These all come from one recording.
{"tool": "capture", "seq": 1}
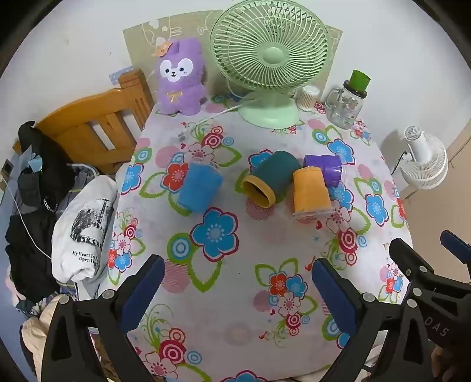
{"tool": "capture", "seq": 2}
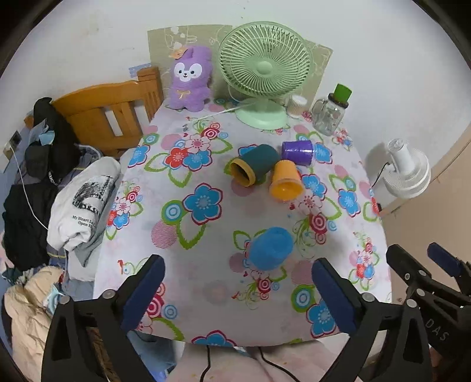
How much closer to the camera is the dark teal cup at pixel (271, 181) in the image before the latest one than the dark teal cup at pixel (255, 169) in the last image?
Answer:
7.2 cm
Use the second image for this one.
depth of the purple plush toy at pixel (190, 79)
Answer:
43.2 cm
